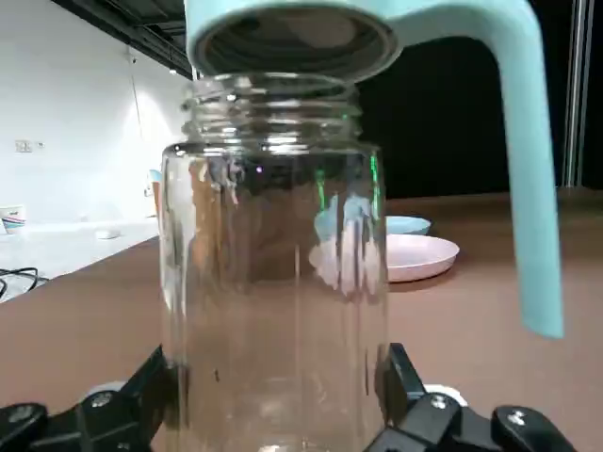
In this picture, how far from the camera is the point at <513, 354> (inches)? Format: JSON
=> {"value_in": 9.9}
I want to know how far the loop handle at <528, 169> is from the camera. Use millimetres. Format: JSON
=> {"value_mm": 89}
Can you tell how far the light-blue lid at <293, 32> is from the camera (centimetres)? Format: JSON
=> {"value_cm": 9.4}
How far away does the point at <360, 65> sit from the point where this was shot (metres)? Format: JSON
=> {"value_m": 0.107}
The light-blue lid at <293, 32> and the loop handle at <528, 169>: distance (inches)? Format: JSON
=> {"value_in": 2.7}
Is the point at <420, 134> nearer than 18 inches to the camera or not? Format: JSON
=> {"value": false}
